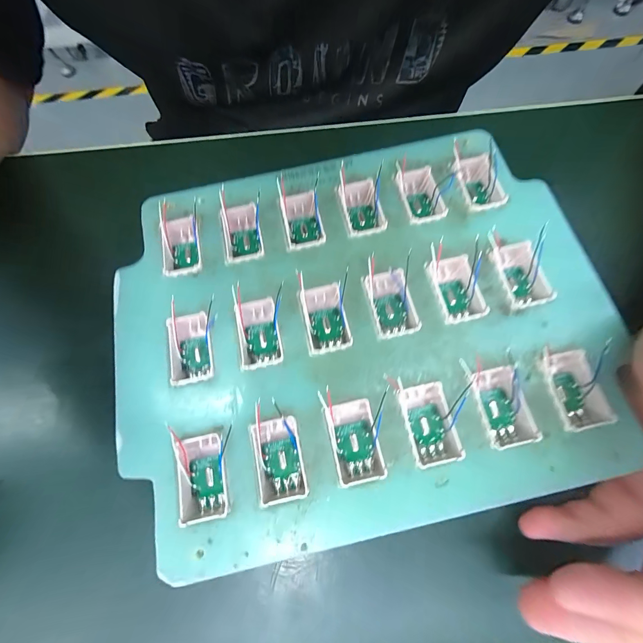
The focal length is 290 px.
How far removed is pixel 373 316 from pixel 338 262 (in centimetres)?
3.3

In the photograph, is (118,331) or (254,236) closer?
(118,331)

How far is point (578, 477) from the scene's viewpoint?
11.4 centimetres

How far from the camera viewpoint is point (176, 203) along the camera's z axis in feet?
0.53

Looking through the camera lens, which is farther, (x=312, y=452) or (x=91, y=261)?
(x=91, y=261)

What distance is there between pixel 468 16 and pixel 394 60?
0.04m

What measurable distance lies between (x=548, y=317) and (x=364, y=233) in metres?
0.10

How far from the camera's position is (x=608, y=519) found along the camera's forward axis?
12.6 cm

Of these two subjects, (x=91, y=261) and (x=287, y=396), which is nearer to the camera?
(x=287, y=396)

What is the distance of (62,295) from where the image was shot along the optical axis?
8.84 inches

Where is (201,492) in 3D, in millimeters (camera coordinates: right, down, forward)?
(-51, 73, 126)

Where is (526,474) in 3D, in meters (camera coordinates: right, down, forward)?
(0.081, 0.061, 0.116)

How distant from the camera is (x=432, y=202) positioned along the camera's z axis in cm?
16.2

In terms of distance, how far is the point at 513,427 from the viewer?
12.8cm

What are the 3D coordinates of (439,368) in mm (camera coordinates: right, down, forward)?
(52, 21, 130)

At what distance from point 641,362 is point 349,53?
0.733ft

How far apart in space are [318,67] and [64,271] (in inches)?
9.29

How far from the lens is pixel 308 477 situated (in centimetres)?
11.9

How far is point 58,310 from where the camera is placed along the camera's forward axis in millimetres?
222

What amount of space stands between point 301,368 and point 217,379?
3.8 cm

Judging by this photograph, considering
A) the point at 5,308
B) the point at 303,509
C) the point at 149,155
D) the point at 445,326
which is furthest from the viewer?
the point at 149,155

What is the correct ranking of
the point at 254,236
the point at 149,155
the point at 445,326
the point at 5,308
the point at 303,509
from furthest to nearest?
1. the point at 149,155
2. the point at 5,308
3. the point at 254,236
4. the point at 445,326
5. the point at 303,509

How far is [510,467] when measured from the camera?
11.7 cm
